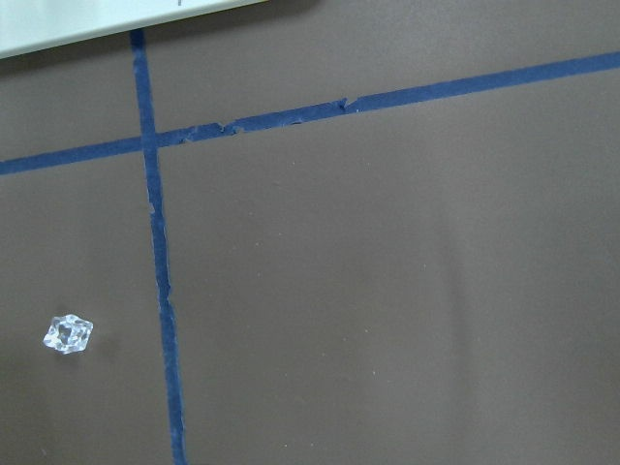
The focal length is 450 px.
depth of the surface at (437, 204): 272 millimeters
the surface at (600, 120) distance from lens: 265 millimeters
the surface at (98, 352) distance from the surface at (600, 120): 341 millimeters
